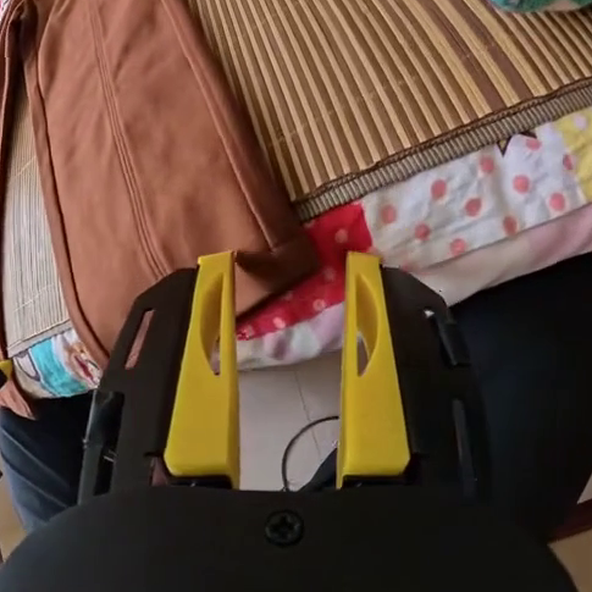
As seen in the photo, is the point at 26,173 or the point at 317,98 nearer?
the point at 317,98

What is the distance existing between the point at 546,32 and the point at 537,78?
3.8cm

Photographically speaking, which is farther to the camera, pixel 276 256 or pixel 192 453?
pixel 276 256

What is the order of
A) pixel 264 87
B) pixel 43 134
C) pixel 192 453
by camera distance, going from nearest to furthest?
pixel 192 453
pixel 264 87
pixel 43 134

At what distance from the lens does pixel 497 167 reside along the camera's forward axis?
0.489 feet

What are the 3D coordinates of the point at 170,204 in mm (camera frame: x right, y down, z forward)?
(-86, -61, 217)

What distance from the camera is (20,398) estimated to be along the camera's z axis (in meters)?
0.411

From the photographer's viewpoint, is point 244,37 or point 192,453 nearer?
point 192,453

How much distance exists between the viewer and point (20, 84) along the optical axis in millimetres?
386

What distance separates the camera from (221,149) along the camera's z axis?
19.5cm

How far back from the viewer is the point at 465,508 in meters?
0.049

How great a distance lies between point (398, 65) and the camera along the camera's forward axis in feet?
0.527

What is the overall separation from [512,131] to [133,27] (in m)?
0.343

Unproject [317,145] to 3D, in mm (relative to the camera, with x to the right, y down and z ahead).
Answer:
(13, -86, 183)

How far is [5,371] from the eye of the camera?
14.51 inches

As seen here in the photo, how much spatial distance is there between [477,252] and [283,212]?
106mm

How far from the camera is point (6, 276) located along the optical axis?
371 millimetres

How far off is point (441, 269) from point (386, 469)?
13.6 cm

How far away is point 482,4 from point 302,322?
233 millimetres

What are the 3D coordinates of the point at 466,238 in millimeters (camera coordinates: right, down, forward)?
(88, -28, 162)

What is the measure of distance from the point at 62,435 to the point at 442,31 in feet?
2.262

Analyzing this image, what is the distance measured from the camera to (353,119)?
6.86 inches

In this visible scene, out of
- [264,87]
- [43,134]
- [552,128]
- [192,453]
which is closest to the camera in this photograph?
[192,453]
